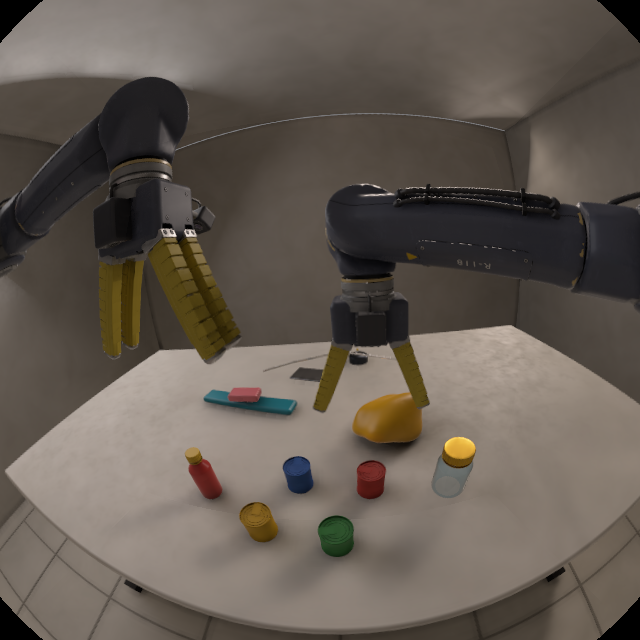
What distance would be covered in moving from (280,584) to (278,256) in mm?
2419

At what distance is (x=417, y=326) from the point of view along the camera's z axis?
251.2 cm

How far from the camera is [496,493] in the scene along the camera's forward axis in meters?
0.299

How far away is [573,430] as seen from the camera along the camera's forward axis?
0.349 m

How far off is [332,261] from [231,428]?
2013 mm

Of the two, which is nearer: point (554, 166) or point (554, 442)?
point (554, 442)

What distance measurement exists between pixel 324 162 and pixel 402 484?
8.234ft

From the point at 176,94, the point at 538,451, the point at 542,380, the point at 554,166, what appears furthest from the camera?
the point at 554,166

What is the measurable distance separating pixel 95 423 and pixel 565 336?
318.9 centimetres

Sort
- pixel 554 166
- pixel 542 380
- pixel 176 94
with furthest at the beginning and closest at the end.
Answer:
pixel 554 166
pixel 542 380
pixel 176 94

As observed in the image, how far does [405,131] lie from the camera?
6.461ft

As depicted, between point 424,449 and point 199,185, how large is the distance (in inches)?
112.38

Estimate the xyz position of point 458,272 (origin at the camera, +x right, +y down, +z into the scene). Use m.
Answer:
(1.427, -0.489, 2.333)

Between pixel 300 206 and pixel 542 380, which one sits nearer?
pixel 542 380

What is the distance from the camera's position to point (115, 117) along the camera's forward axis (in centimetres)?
11.7

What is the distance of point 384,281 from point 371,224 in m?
0.066

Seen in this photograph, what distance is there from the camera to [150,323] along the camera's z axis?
2.597 metres

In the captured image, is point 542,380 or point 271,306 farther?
point 271,306

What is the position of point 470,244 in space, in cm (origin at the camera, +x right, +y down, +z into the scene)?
(12.7, -6.4, 18.3)

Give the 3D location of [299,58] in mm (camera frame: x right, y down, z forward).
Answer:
(-138, -1760, 1065)

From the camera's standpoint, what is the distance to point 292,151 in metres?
2.100

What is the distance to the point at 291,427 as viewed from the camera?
1.916 ft

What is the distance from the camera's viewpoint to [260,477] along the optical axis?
0.428 m
